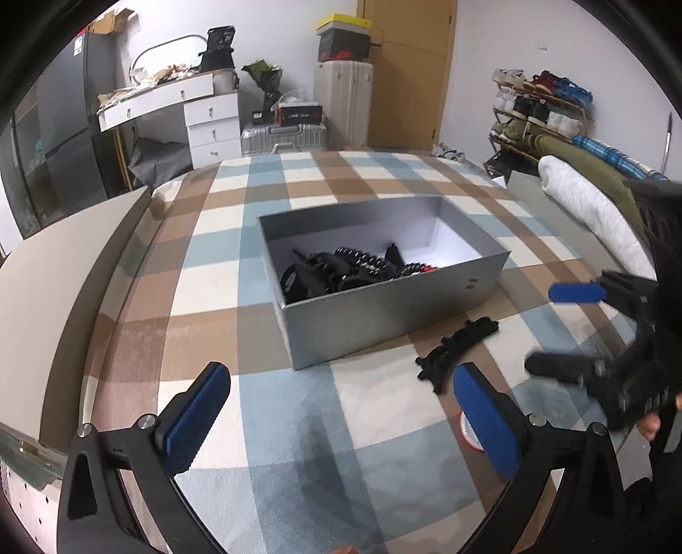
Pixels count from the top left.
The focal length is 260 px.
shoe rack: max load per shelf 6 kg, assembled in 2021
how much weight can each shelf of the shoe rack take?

each shelf can take up to 6 kg.

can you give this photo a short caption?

a gripper over a box of hair accessories

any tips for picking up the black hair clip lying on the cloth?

grip it gently around the middle so you don't snap its teeth.

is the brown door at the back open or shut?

the brown door looks shut.

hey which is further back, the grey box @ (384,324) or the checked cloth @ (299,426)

grey box

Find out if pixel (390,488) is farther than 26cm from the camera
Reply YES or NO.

NO

